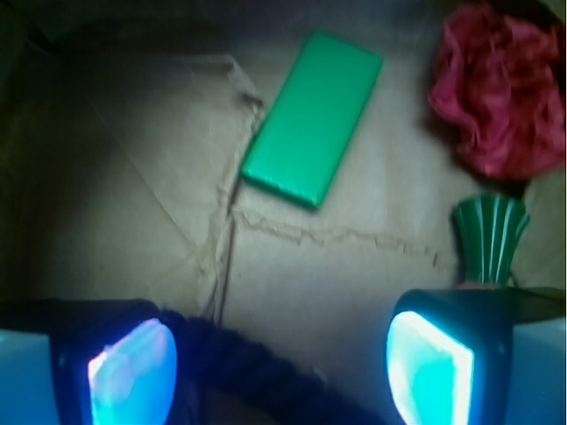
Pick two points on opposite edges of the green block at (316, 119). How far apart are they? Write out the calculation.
Real size ≈ 2.8 cm
Edges: (276, 101), (351, 135)
Size in pixels = √((351 - 276)² + (135 - 101)²) = 82 px
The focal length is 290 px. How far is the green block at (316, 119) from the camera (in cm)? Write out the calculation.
Depth = focal length × real size / size in pixels = 290 × 2.8 / 82 = 9.9 cm
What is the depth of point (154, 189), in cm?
11.0
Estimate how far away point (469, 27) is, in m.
0.087
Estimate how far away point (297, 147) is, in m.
0.097
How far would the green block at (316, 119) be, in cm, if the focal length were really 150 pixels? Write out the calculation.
Depth = focal length × real size / size in pixels = 150 × 2.8 / 82 = 5.1 cm
